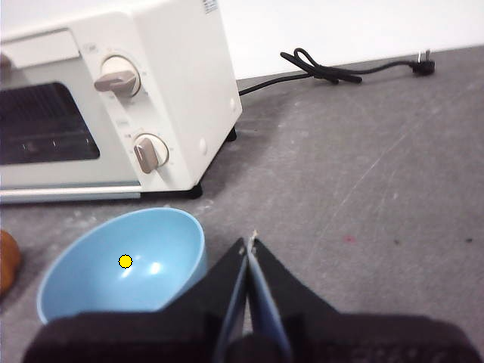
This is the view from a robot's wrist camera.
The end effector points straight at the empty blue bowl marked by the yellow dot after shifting 10.8 cm to the left and 10.3 cm down.
